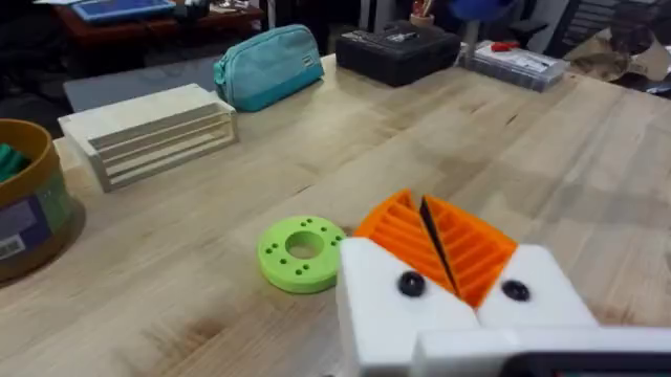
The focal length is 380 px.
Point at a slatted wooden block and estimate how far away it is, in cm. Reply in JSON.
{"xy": [152, 132], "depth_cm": 48.0}
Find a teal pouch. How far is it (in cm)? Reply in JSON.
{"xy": [271, 64], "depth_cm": 63.2}
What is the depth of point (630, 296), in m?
0.36
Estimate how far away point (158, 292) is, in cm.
33.8
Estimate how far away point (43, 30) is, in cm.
194.5
